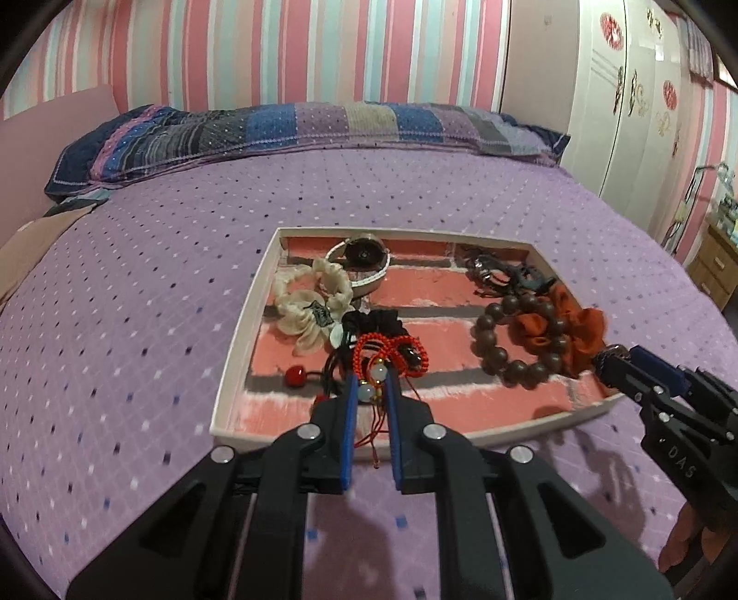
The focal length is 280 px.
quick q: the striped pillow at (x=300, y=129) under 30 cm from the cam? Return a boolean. false
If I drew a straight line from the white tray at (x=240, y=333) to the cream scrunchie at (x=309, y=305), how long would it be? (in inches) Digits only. 2.5
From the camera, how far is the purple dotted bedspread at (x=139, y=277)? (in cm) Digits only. 29.0
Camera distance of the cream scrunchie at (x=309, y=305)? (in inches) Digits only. 9.2
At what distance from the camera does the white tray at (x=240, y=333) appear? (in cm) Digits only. 19.6
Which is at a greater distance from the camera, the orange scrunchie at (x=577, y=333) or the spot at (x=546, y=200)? spot at (x=546, y=200)
